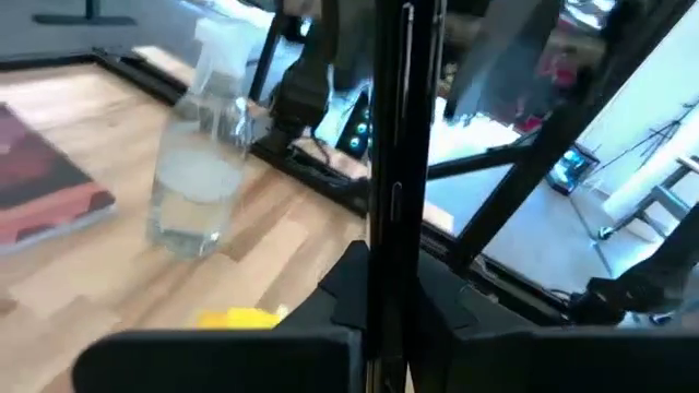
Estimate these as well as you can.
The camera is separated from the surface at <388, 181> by 7.1 cm.
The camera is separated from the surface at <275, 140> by 60.6 cm.
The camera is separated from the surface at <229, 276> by 40.9 cm.
